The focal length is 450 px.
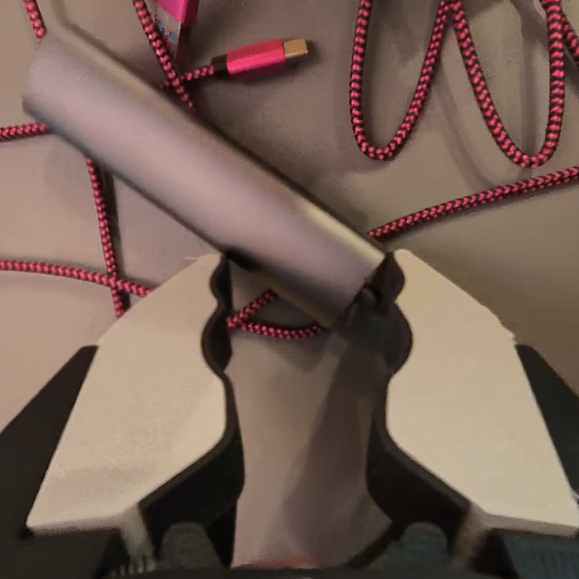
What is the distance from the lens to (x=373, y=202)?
0.469 feet

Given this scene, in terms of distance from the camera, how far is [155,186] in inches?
5.06

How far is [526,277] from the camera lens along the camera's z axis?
0.139 meters

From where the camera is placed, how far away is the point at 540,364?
8.4 centimetres

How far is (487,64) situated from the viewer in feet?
0.442

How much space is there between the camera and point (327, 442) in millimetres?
152

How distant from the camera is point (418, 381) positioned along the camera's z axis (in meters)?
0.082

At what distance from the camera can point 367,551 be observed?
0.506ft

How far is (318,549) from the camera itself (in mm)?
156
